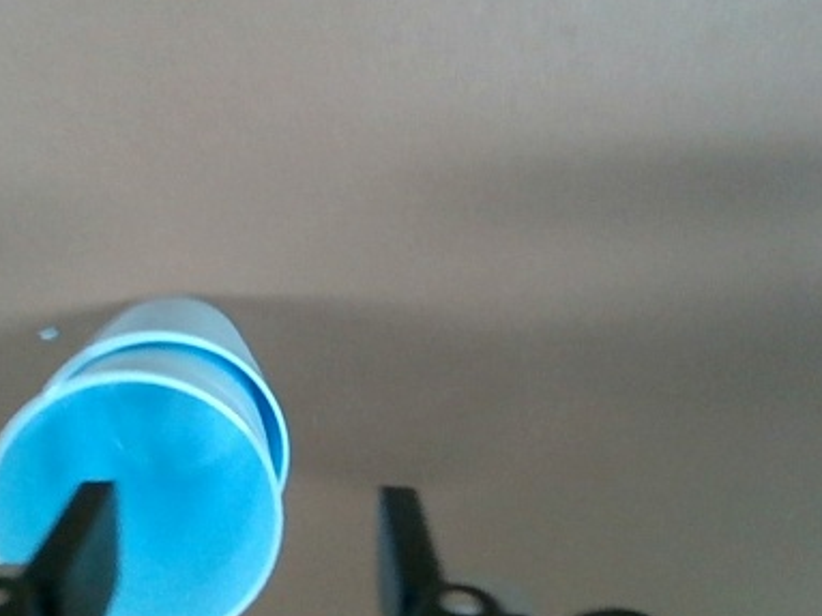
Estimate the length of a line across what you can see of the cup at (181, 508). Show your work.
Real size: about 7.7 cm
Edge pixels: (47, 381), (262, 585)
Size in pixels = sqrt((262 - 47)^2 + (585 - 381)^2) = 296 px
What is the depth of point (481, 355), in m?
0.34
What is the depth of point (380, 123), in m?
0.31
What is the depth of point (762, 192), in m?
0.33
